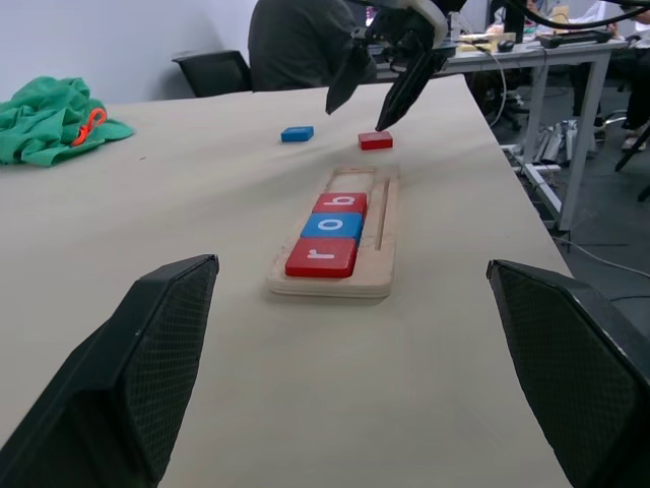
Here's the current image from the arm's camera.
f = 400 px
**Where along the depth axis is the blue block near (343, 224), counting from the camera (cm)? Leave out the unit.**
22.7

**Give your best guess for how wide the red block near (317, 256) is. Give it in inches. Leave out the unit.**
1.3

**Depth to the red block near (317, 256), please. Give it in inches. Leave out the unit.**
7.8

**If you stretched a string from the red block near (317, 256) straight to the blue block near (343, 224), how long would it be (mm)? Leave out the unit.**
37

